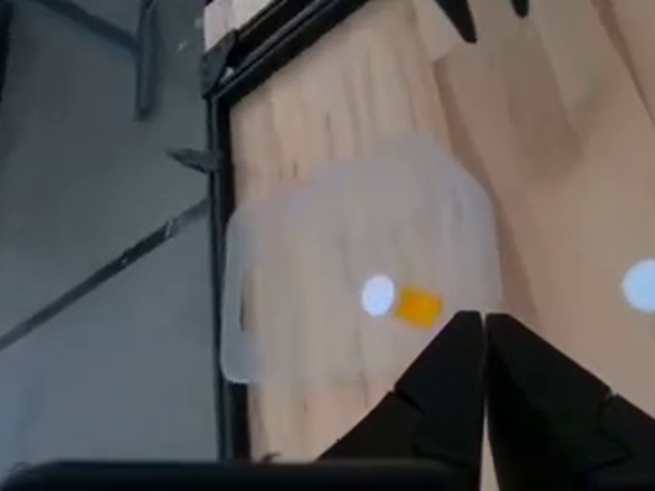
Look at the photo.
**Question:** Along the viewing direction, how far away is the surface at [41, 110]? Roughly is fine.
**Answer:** That's 375 cm.

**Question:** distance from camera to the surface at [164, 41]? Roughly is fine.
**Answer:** 298 cm.

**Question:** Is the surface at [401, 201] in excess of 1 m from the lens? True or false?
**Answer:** false

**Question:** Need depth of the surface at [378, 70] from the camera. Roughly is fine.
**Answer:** Somewhere near 55 cm.

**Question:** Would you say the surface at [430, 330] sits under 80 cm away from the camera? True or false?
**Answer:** true

